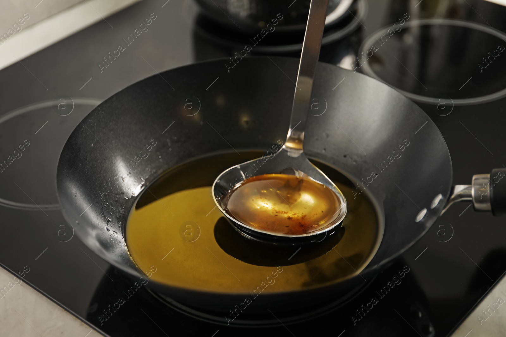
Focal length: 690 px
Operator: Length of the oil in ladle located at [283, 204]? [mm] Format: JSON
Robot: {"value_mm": 82}
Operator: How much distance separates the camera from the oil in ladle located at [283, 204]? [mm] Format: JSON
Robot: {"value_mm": 496}
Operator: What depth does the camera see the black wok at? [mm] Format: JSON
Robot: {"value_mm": 563}
